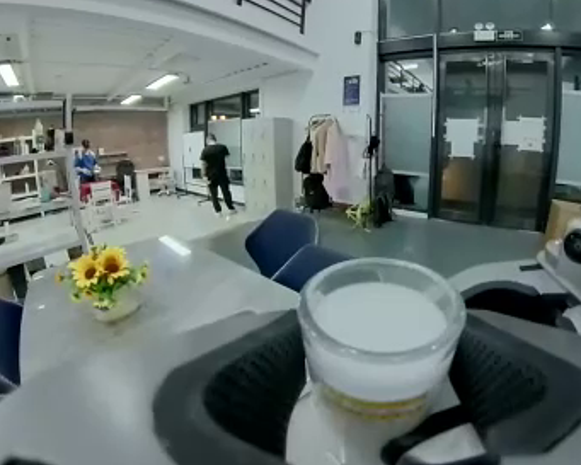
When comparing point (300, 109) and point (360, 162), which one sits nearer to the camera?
point (360, 162)

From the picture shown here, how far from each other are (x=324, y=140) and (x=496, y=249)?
8.656 feet

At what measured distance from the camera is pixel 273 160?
13.853 ft

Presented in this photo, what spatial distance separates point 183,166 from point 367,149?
5.425m

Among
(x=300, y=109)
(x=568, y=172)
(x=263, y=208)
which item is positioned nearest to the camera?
(x=568, y=172)

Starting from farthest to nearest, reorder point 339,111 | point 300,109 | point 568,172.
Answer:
point 300,109
point 339,111
point 568,172

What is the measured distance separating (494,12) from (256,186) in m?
4.673

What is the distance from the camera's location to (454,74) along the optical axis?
100.08 inches

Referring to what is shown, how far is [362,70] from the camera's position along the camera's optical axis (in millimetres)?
3190

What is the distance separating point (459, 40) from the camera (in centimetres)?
228.4

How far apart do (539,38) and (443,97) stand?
1560 mm

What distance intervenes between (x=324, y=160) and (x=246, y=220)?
1849 mm

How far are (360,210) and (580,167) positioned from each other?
10.020 feet

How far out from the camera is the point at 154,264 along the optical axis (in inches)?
38.20

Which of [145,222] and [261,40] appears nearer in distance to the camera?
[261,40]

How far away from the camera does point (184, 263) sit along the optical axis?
0.972m

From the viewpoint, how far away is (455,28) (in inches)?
91.29

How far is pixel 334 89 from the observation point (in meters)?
3.575

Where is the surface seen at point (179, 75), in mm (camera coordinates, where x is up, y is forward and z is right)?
(2473, 3915, -1997)

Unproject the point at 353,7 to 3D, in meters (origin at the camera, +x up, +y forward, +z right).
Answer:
(3.407, 2.958, 0.720)

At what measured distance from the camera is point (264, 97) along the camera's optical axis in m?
4.614

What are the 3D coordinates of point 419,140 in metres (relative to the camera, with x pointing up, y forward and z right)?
(1.311, 3.174, 1.801)
